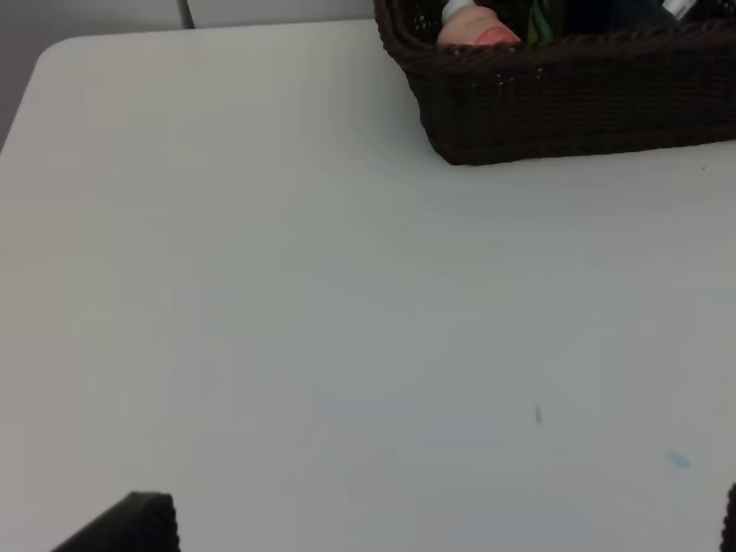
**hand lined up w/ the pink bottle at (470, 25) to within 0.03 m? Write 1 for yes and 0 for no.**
0

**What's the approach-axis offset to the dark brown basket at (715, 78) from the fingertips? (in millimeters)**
374 mm

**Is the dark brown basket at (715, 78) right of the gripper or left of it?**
right

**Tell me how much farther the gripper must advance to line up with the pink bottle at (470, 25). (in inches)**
16.5 in

